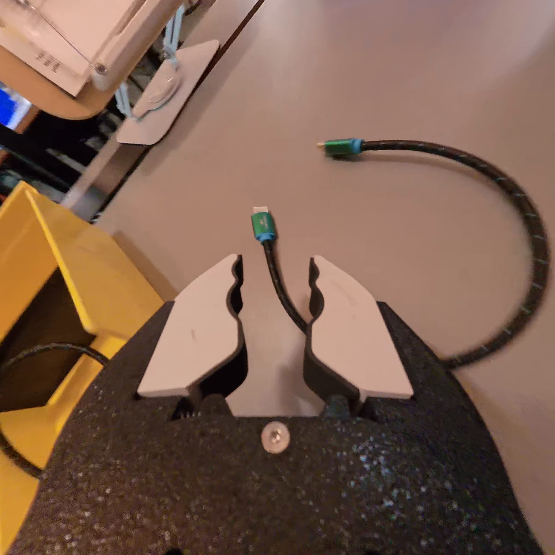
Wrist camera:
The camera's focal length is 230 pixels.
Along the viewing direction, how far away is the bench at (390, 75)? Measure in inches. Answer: 8.9 inches
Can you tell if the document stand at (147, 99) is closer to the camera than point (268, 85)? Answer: no
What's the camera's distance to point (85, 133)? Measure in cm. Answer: 151.4 centimetres
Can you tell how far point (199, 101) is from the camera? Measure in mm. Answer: 371 millimetres
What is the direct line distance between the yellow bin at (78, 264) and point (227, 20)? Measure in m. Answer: 0.525 metres
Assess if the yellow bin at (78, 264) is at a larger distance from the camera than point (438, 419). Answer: yes
